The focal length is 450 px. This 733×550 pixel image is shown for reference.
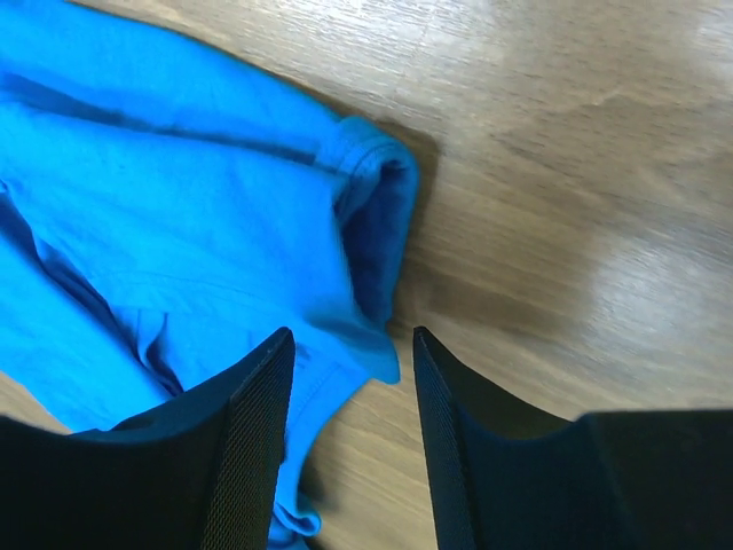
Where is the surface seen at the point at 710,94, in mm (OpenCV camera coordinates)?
(78, -42, 102)

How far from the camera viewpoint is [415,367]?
0.452 feet

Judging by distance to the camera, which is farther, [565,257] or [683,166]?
[565,257]

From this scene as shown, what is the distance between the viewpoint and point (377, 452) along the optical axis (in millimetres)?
208

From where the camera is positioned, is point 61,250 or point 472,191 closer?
point 472,191

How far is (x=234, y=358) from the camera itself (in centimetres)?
21.2

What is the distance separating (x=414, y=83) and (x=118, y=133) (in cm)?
10.3

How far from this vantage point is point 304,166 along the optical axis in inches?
5.09

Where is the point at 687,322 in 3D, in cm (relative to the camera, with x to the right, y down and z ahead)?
(9.0, 1.3, 12.6)

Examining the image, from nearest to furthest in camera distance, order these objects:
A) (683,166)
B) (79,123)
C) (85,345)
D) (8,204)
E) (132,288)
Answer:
1. (683,166)
2. (79,123)
3. (132,288)
4. (8,204)
5. (85,345)

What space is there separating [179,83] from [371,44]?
0.07 metres

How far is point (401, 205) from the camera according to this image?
0.14 meters

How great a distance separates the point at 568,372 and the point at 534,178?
0.07m

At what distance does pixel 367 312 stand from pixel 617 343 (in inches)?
3.14

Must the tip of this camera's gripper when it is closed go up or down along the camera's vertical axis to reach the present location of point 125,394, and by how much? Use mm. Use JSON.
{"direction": "down", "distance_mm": 47}

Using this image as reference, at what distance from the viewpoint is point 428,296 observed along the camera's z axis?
158 millimetres

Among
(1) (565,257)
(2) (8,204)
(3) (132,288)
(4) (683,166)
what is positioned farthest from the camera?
(2) (8,204)

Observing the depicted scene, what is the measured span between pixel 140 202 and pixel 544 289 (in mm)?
140

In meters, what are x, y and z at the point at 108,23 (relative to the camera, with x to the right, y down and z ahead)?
(-0.093, -0.091, 0.159)

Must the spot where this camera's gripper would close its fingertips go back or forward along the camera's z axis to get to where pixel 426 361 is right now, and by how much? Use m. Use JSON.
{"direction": "back", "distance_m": 0.035}

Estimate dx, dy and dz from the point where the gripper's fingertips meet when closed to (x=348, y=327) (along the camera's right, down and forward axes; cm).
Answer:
(-0.1, -0.3, 0.2)

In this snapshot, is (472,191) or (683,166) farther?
(472,191)

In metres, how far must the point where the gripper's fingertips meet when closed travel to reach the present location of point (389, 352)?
0.02

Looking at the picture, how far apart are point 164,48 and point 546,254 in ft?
0.47

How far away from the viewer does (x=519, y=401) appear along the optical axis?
86 mm

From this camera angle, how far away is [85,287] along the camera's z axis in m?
0.23

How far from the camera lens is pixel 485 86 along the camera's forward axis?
121 mm
